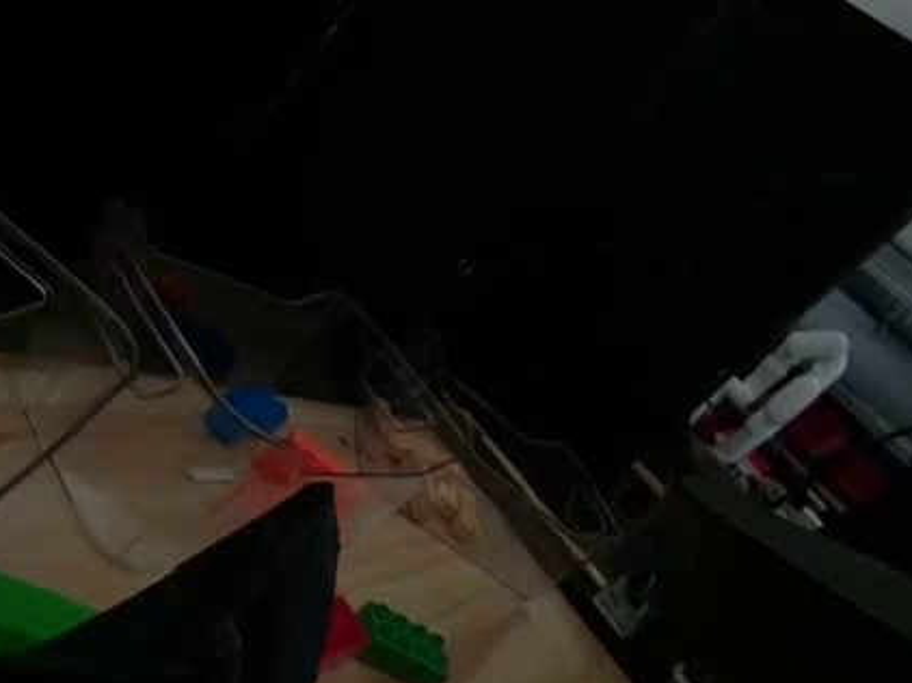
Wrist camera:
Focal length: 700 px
Prompt: Width across the green block at pixel column 405, row 651, please.
Response: My estimate is 0.035 meters.

Prompt: i need the depth for the green block at pixel column 405, row 651
Response: Depth: 0.425 meters.

